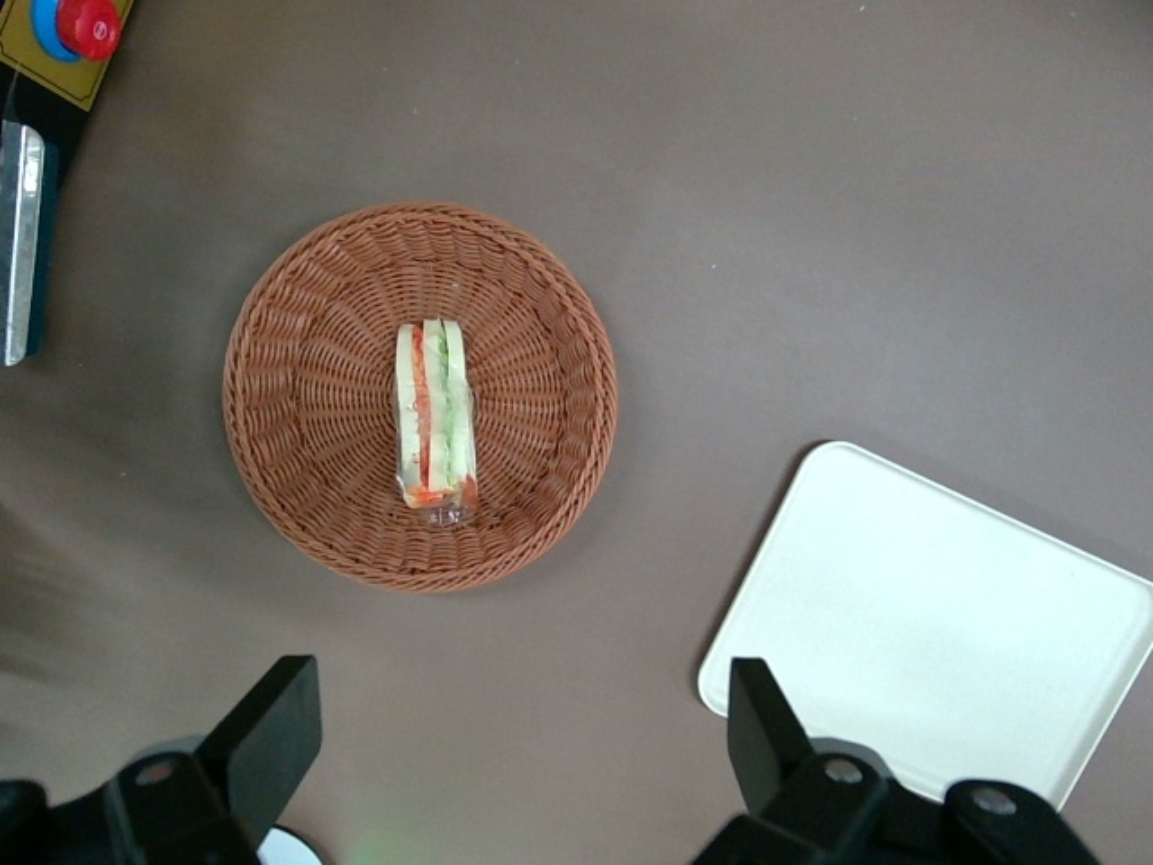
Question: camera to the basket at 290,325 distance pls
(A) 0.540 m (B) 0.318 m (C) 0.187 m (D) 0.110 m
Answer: A

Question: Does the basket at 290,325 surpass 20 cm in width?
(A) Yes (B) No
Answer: A

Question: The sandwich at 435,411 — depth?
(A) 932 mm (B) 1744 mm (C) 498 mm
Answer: C

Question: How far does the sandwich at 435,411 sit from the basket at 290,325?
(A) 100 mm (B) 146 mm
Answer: B

